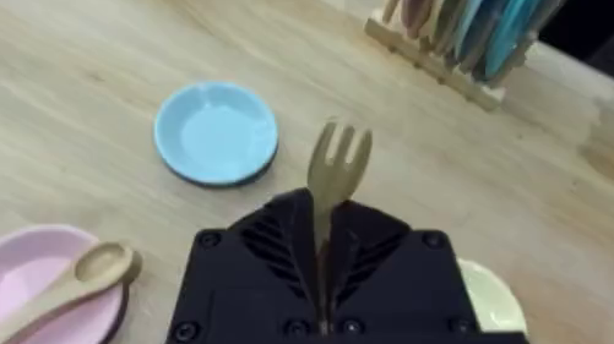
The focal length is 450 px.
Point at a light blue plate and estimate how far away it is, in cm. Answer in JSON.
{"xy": [217, 129], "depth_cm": 30.2}
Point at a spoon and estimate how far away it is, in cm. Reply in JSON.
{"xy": [102, 268], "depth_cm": 23.5}
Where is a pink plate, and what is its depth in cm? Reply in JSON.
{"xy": [17, 265], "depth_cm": 23.7}
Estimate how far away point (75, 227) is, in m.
0.257
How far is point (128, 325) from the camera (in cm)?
23.8
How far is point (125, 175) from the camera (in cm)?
27.7
